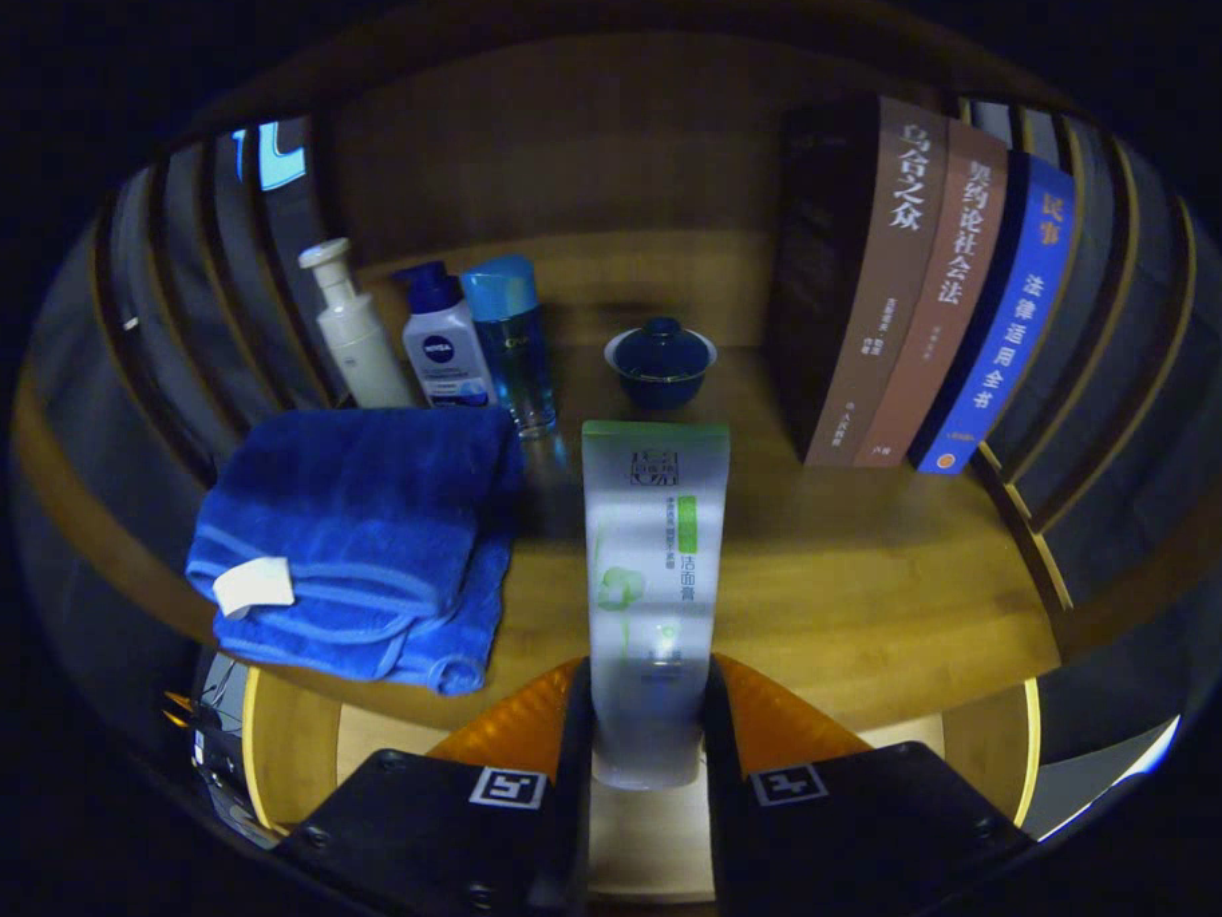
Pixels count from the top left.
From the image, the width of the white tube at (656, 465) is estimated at 33 millimeters.
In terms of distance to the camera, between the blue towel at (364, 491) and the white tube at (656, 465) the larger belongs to the blue towel.
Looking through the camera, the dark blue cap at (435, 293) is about 229 millimeters away.
